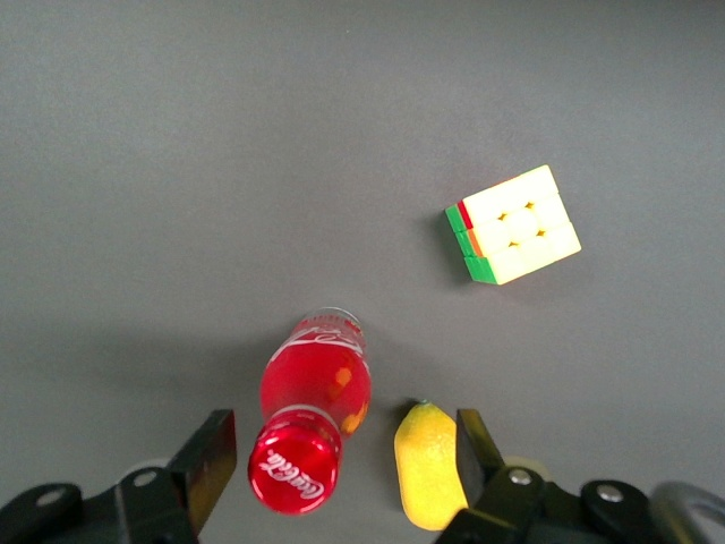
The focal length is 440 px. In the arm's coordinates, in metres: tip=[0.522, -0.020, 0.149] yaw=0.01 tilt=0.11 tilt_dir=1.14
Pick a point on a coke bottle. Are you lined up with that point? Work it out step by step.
Coke bottle: pixel (312, 413)
Where the gripper would land: (340, 422)
Error right in the picture ≈ -0.009 m
Error up in the picture ≈ 0.008 m
Picture right, in the arm's axes = (cos(yaw), sin(yaw)) = (cos(0.01), sin(0.01)) = (1.000, 0.010)
Picture up, in the arm's axes = (-sin(yaw), cos(yaw)) = (-0.010, 1.000)
Move = error right * picture right + error up * picture up = -0.009 * (1.000, 0.010) + 0.008 * (-0.010, 1.000) = (-0.009, 0.008) m
New position = tip + move = (0.522, -0.020) + (-0.009, 0.008) = (0.513, -0.012) m
Length of the move = sqrt((-0.009)^2 + 0.008^2) = 0.012 m
Lined up (within 0.02 m)? 0.012 < 0.02, so yes
